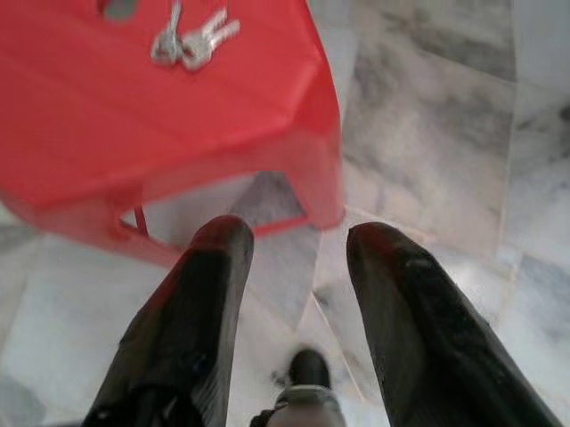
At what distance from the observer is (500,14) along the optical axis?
707 mm

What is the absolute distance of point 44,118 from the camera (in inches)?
10.01

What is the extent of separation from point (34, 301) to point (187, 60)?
26.60 inches

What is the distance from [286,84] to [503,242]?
576 millimetres

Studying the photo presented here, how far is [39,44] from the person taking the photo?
0.26 m

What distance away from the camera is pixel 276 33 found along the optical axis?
0.810 ft

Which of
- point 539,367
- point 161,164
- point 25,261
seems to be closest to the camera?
point 161,164

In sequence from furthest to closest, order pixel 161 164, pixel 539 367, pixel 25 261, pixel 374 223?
pixel 25 261 → pixel 539 367 → pixel 161 164 → pixel 374 223

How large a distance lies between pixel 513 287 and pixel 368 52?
0.52 meters

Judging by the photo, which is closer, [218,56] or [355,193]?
[218,56]

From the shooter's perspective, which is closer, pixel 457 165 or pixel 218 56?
pixel 218 56

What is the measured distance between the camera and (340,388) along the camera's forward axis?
2.031ft

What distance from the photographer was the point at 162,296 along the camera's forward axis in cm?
6.2

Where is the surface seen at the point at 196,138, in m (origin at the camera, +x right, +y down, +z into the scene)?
(-0.058, -0.048, 0.241)

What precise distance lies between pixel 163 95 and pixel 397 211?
514mm

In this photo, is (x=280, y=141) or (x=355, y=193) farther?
(x=355, y=193)

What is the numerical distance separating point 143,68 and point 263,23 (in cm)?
8.9

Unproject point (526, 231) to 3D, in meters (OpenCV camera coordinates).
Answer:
(0.438, 0.040, 0.636)

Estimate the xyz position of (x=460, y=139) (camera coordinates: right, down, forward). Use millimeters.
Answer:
(336, -133, 673)

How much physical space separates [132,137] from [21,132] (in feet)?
0.27

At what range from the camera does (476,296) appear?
62.8 cm

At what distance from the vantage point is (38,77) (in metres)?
0.26

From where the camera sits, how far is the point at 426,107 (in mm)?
689
